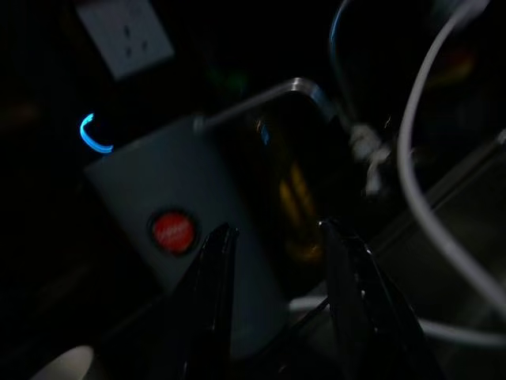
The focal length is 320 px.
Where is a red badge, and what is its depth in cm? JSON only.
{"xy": [172, 229], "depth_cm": 26.0}
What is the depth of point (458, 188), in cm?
49.0
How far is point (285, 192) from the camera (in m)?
0.389
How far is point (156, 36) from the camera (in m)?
0.396
